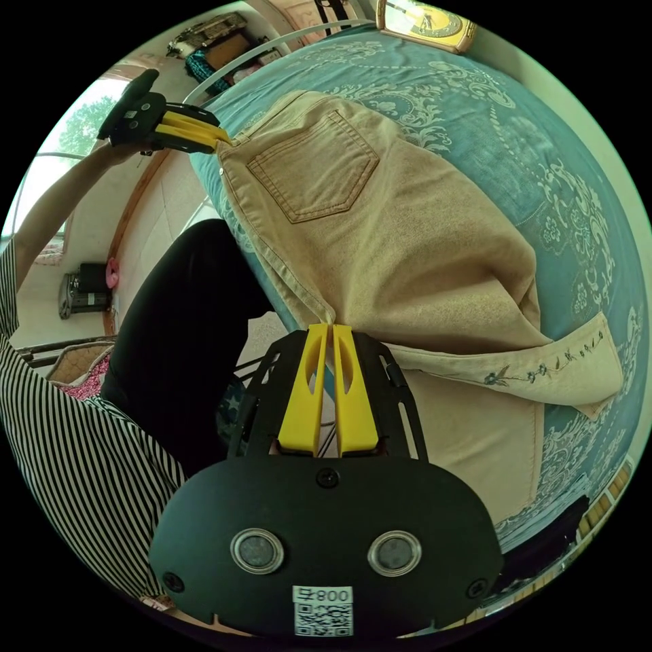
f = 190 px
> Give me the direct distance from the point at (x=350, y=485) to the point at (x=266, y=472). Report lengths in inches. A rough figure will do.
1 in
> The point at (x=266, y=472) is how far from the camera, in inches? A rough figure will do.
2 in
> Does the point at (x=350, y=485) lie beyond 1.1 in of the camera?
yes
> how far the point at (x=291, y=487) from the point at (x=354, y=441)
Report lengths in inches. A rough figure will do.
1 in
